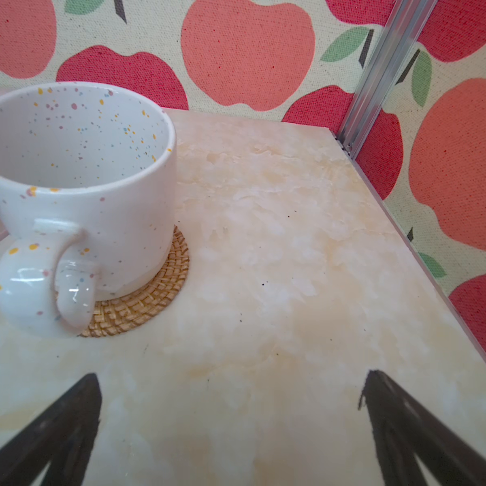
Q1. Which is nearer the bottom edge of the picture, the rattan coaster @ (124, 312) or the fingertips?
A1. The fingertips are nearer the bottom of the picture than the rattan coaster @ (124, 312).

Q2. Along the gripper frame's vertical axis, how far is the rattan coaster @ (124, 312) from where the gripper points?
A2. In the gripper frame, the vertical correction needed to align with the rattan coaster @ (124, 312) is 3.2 cm down.

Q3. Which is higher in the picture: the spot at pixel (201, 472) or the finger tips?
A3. The finger tips are higher in the picture.

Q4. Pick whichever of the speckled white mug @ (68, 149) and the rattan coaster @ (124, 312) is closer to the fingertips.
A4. Of the speckled white mug and the rattan coaster, the one with less distance to the fingertips is the rattan coaster.

